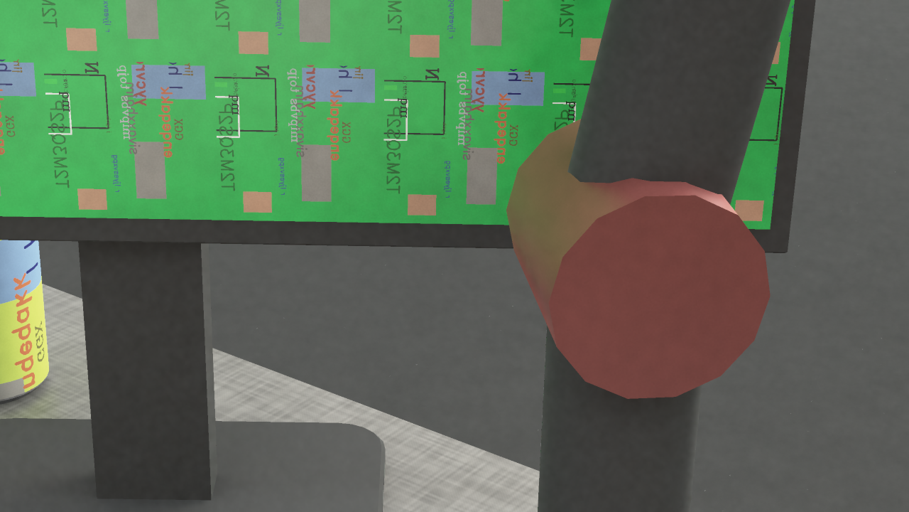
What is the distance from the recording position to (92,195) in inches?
28.80

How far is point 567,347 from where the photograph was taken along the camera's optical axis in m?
0.58

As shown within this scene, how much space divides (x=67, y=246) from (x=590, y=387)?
216.6 centimetres

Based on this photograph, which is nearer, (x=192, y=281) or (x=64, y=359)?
(x=192, y=281)

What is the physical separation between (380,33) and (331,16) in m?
0.02

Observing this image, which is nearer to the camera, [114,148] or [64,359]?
[114,148]

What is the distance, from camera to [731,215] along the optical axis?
1.870 feet

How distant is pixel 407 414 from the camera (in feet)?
7.19

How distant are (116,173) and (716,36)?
0.960ft

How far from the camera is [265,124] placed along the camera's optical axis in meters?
0.72

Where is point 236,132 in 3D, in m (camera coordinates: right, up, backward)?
(-0.094, 0.053, -0.721)

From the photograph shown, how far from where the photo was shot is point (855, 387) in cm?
229.1

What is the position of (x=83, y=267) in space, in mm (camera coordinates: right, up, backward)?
(-168, -5, -756)

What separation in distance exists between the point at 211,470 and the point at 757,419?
1.50m

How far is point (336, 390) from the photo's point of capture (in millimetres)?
2249

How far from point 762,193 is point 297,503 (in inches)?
10.48

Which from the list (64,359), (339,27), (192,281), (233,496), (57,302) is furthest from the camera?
(57,302)

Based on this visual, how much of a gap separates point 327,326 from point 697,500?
26.02 inches

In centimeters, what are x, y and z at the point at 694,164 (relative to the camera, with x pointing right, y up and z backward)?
(8.2, 3.1, -57.4)

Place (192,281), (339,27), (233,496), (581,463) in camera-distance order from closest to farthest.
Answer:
(581,463)
(339,27)
(192,281)
(233,496)

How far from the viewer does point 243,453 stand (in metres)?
0.85

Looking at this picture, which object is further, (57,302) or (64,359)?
(57,302)

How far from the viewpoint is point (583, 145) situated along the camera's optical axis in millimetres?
593
